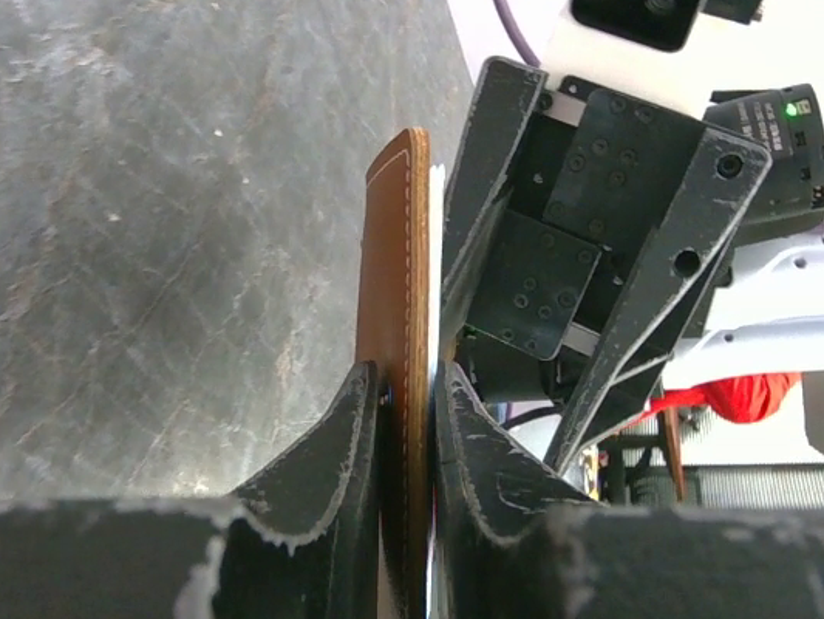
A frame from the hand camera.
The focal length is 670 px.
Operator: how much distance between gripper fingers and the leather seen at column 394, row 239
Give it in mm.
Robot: approximately 39 millimeters
